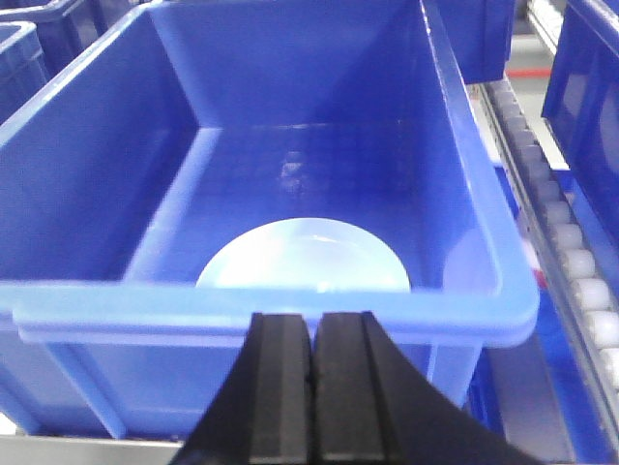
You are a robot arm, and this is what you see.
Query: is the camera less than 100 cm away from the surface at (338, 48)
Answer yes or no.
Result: yes
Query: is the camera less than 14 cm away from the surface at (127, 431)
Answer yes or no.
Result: no
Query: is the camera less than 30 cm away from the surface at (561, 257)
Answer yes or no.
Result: no
